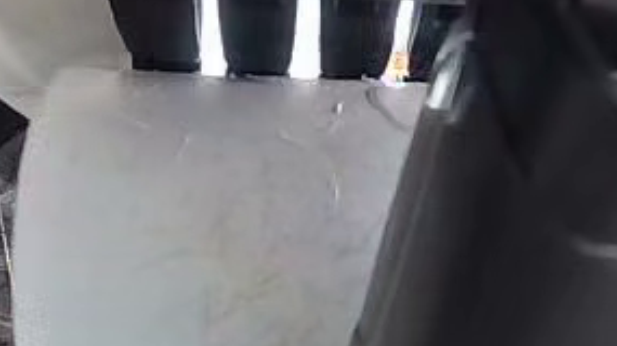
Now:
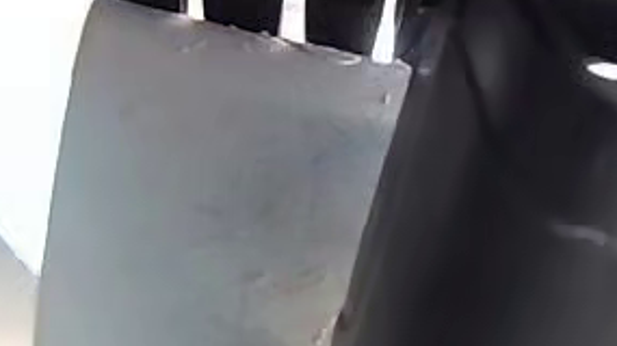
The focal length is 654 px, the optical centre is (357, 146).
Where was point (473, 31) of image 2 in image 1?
on the gripper
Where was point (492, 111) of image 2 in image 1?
on the gripper
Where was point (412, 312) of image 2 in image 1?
on the gripper
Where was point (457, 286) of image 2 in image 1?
on the gripper
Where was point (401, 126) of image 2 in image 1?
on the gripper
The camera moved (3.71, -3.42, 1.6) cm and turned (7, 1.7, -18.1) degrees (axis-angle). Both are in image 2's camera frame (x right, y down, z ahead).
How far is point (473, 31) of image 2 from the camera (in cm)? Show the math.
Same point in image 1: it moves with the camera, so can't triangulate
Estimated depth ≈ 5.9 cm
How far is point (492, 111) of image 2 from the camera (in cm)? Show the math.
Same point in image 1: it moves with the camera, so can't triangulate
Estimated depth ≈ 5.5 cm
